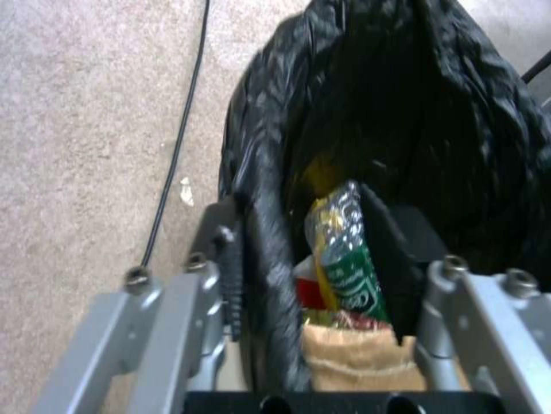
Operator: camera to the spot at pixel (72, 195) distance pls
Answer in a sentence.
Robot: In camera coordinates, the spot at pixel (72, 195) has a depth of 0.337m.
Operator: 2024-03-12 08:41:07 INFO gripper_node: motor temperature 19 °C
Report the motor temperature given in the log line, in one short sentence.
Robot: The motor temperature is 19 °C.
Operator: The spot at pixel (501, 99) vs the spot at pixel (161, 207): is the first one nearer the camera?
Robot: Yes.
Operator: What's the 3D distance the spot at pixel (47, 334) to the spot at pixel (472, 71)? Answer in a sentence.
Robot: Taking depth into account, the spot at pixel (47, 334) and the spot at pixel (472, 71) are 0.426m apart.
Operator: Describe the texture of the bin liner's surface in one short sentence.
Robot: The liner's surface is shiny and wrinkled.
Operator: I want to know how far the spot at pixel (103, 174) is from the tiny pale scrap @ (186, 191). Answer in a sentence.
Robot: Measured in 3D, the distance from the spot at pixel (103, 174) to the tiny pale scrap @ (186, 191) is 0.103m.
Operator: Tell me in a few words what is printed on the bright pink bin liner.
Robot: The liner is black, not pink.
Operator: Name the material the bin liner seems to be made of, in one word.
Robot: Plastic
